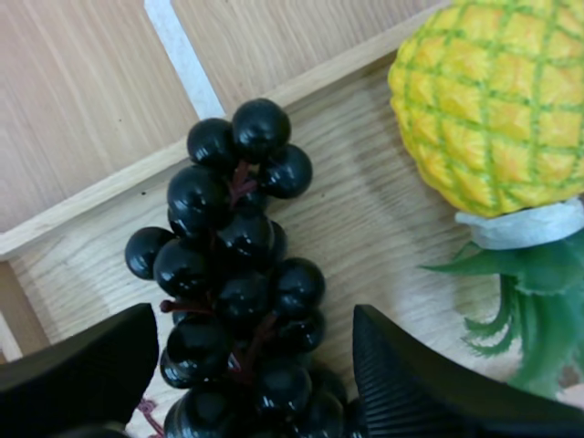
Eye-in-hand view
[INFO] depth at point (x=86, y=419): 7.8cm
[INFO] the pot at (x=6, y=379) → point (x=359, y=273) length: Not in the image
[INFO] toy pineapple visible: YES
[INFO] lens-to-point (x=189, y=144) distance: 12.5cm
